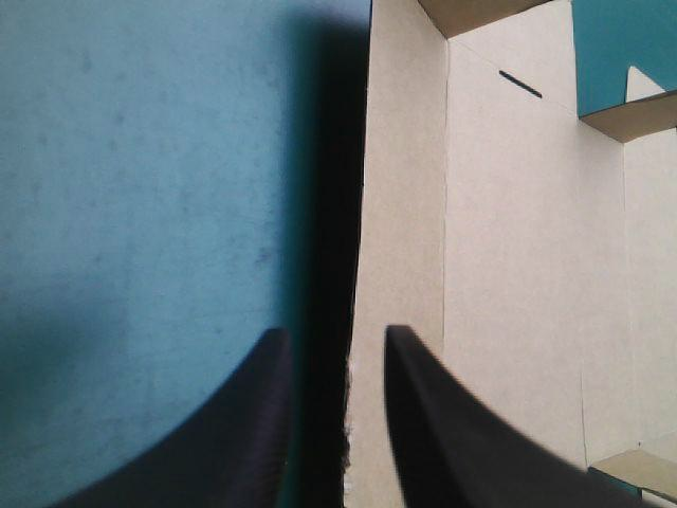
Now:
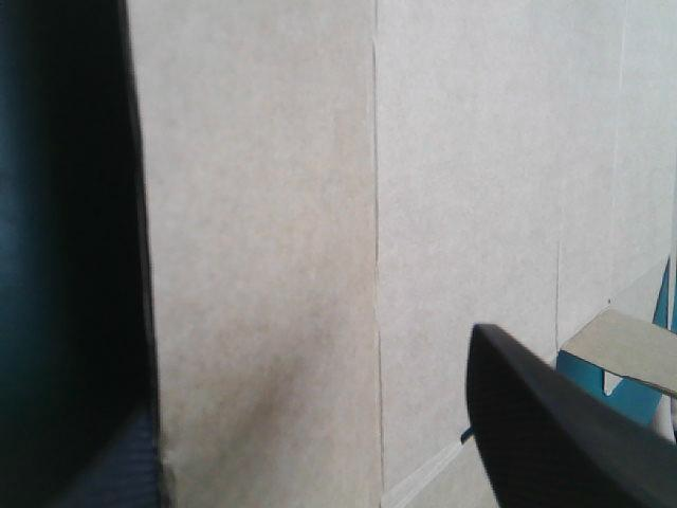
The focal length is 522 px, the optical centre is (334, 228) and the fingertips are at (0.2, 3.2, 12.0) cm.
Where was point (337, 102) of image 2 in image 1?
[425, 242]
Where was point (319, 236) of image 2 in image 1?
[413, 303]
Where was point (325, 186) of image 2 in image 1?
[417, 279]
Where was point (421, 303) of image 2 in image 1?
[471, 377]
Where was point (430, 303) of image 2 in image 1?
[476, 379]
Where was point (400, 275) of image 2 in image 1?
[457, 353]
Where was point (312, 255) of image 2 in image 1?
[409, 310]
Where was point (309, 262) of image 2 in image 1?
[408, 313]
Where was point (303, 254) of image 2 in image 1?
[405, 307]
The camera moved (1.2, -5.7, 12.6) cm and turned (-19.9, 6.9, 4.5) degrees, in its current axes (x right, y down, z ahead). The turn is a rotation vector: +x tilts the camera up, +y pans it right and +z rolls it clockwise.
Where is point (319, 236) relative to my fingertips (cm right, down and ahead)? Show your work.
Same point in image 1: (413, 303)
Lens distortion: small
With the camera's turn undone = (413, 303) rotated by (19.9, -6.9, -4.5) degrees = (348, 116)
Parallax in y = 116 - 236 = -120 px
Pixels from centre = 116 - 228 = -112 px
Depth = (focal length * move down - pixels from centre * move ahead) / parallax = (522 * (-5.7) - (-112) * 12.6) / (-120) = (-2975.4 - (-1411.2)) / (-120) = -1564.2 / (-120) = 13.0 cm
Right of the camera = (x - centre x) * depth / focal length = (319 - 334) * 13.0 / 522 = -0.4 cm
Down from the camera = (y - centre y) * depth / focal length = (236 - 228) * 13.0 / 522 = 0.2 cm
From the fingertips = (right, down, depth) - fingertips = (-0.4, 0.2, 13.0) - (0.2, 3.2, 12.0) = (-0.6, -3.0, 1.0) cm
Between the fingers? no
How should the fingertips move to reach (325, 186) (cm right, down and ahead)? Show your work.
Same point in image 1: (417, 279)
Lens distortion: small
With the camera's turn undone = (417, 279) rotated by (19.9, -6.9, -4.5) degrees = (351, 91)
Parallax in y = 91 - 186 = -95 px
Pixels from centre = 91 - 228 = -137 px
Depth = (focal length * move down - pixels from centre * move ahead) / parallax = (522 * (-5.7) - (-137) * 12.6) / (-95) = (-2975.4 - (-1726.2)) / (-95) = -1249.2 / (-95) = 13.1 cm
Right of the camera = (x - centre x) * depth / focal length = (325 - 334) * 13.1 / 522 = -0.2 cm
Down from the camera = (y - centre y) * depth / focal length = (186 - 228) * 13.1 / 522 = -1.1 cm
From the fingertips = (right, down, depth) - fingertips = (-0.2, -1.1, 13.1) - (0.2, 3.2, 12.0) = (-0.4, -4.3, 1.1) cm
Between the fingers? no
